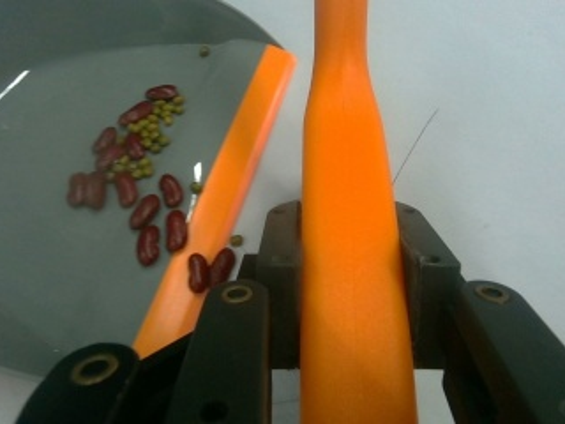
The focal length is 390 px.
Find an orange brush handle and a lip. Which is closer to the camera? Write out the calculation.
Orange brush handle: at (354, 246), depth: about 8.6 cm
Lip: at (225, 189), depth: about 16.2 cm
Compare the depths: 8.6 < 16.2
Closer to the camera: orange brush handle
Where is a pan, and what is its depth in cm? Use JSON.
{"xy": [13, 219], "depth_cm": 16.1}
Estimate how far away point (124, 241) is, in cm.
15.8
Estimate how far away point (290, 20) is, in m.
0.222
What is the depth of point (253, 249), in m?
0.158
